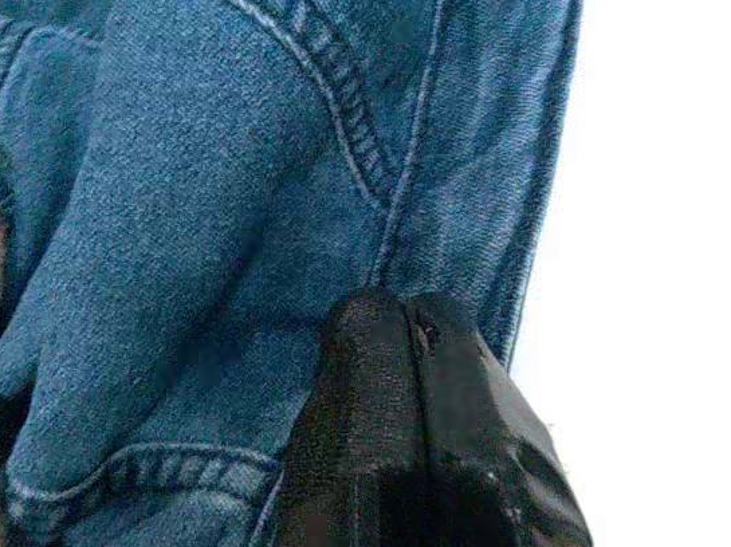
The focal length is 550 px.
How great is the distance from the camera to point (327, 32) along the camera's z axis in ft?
0.284

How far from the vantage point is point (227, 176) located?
8.4 cm

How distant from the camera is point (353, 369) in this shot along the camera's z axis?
0.067 meters

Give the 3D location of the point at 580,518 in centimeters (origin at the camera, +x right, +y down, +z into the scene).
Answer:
(2.3, 2.7, 5.9)

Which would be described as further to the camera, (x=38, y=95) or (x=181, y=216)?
(x=38, y=95)

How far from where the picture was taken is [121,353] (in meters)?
0.082

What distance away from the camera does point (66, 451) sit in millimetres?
83

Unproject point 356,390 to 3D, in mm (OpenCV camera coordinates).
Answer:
(-1, 14, 64)

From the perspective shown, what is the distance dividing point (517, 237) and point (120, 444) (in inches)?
3.23

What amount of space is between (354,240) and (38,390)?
61mm

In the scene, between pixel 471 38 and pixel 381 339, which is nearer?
pixel 381 339

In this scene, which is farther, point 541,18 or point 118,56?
point 541,18

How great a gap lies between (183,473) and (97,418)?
0.018m

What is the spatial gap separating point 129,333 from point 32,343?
1.9cm

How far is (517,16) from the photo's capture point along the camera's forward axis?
11.6 centimetres

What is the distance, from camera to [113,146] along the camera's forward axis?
0.081m

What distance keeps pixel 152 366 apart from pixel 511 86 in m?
0.090

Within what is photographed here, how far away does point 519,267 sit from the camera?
0.106m

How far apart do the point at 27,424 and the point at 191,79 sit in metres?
0.059

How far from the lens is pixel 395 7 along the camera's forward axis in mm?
99

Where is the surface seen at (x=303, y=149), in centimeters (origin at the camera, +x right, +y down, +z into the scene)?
(-1.1, -2.1, 9.3)
